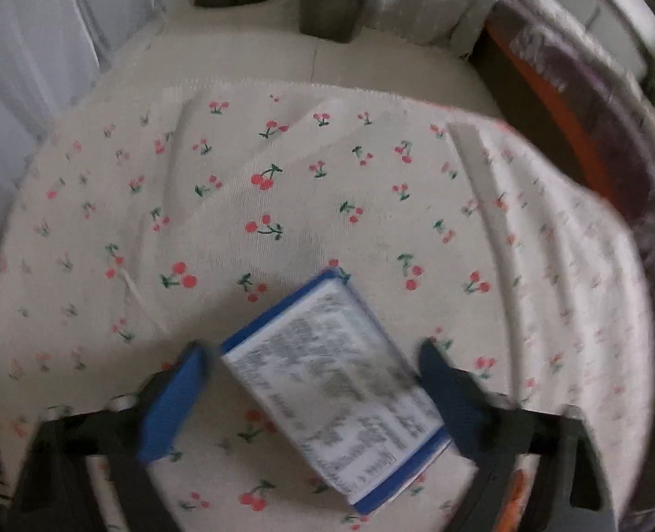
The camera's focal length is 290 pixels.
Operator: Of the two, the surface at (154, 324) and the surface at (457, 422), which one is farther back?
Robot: the surface at (154, 324)
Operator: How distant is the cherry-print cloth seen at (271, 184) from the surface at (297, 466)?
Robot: approximately 14.3 centimeters
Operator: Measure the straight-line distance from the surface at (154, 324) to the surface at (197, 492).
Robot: approximately 8.6 centimeters
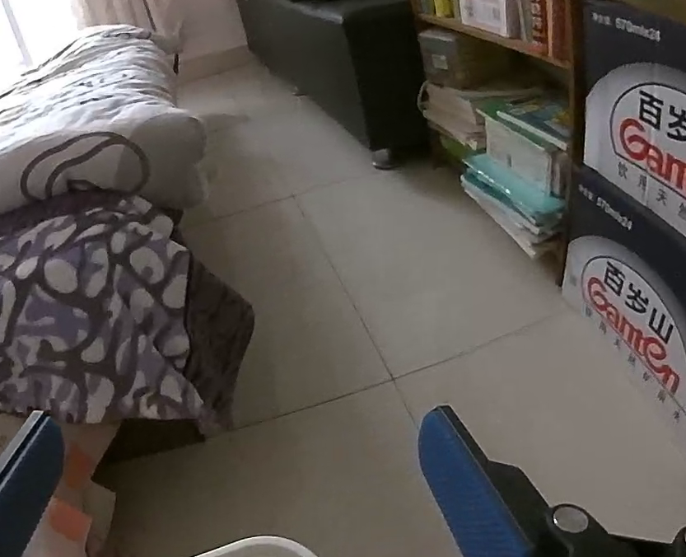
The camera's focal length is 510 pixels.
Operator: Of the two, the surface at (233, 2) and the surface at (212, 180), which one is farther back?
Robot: the surface at (233, 2)
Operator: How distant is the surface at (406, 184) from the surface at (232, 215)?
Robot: approximately 40.2 centimeters
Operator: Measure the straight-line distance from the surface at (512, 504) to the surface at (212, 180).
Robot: approximately 131.1 centimeters
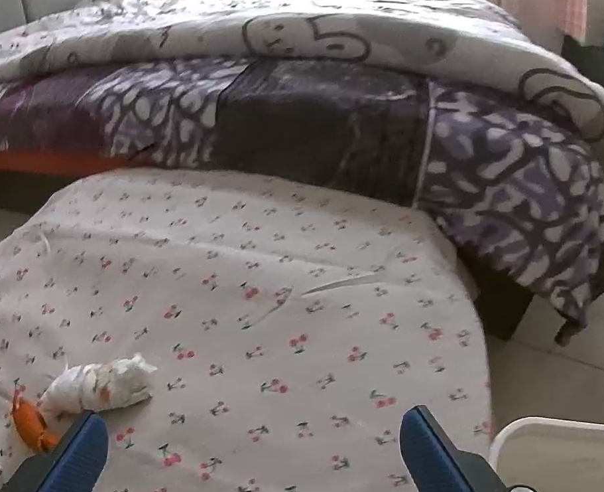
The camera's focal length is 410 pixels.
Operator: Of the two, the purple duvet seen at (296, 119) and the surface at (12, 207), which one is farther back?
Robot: the surface at (12, 207)
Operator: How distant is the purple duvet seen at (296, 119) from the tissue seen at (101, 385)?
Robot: approximately 37.3 centimeters
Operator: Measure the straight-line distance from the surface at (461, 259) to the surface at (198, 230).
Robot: approximately 33.2 centimeters
